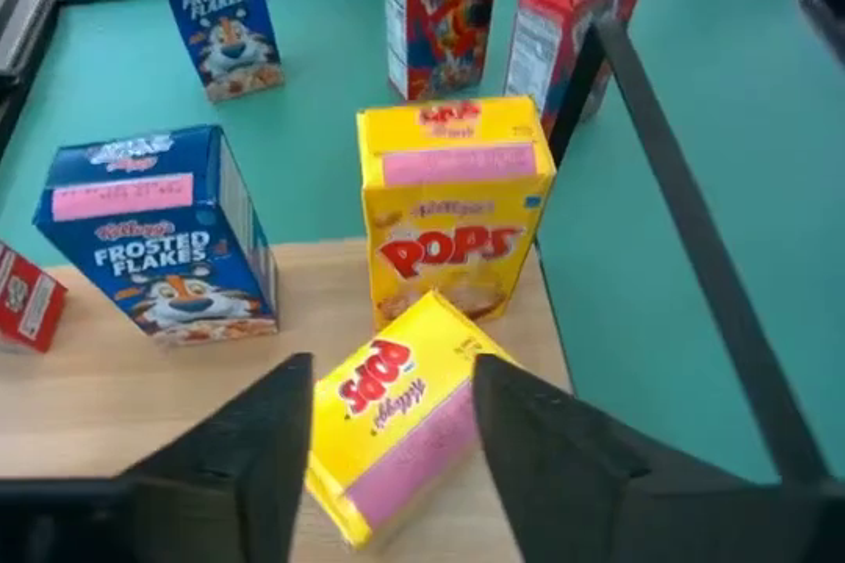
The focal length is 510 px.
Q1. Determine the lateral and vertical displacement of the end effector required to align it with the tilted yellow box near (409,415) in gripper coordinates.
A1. The gripper should go 0.6 centimeters right and 2.5 centimeters down.

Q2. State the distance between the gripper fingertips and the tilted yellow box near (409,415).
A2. 3.4 centimeters in a straight line.

